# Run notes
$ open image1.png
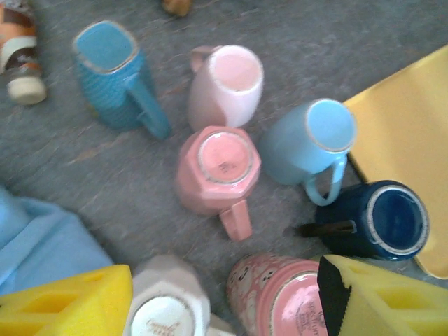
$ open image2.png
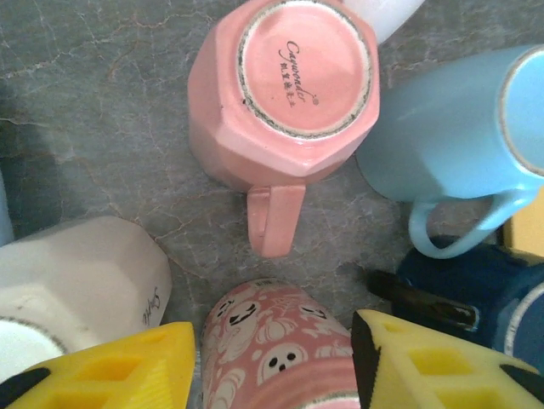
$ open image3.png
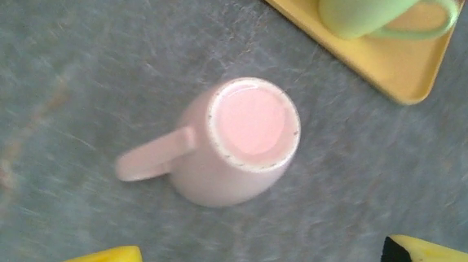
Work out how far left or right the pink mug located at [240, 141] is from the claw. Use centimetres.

Left 1.1cm.

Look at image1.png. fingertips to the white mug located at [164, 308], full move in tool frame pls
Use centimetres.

Left 4.2cm, down 10.3cm and forward 6.3cm.

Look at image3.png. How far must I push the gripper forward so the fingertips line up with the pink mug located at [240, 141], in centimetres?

Approximately 7.9cm.

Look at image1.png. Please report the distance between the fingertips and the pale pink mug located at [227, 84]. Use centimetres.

Approximately 19.8cm.

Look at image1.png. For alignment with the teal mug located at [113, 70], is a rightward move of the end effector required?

No.

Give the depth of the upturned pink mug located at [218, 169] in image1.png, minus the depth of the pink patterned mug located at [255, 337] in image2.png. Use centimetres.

8.2cm.

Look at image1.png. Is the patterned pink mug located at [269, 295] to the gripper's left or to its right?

Right.

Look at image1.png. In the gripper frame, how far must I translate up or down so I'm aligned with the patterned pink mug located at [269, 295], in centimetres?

Down 10.5cm.

